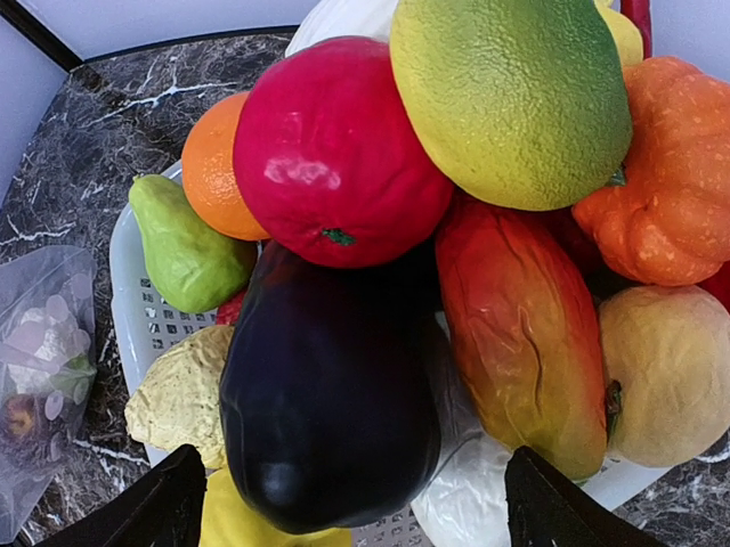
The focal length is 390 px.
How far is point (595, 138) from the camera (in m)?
0.07
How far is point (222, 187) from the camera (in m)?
0.16
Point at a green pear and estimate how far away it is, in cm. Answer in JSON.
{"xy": [199, 268], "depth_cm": 19.4}
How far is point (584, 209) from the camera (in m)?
0.12
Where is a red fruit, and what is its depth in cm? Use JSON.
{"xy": [338, 177], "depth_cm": 9.9}
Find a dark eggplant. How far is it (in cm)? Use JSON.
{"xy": [331, 418], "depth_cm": 9.7}
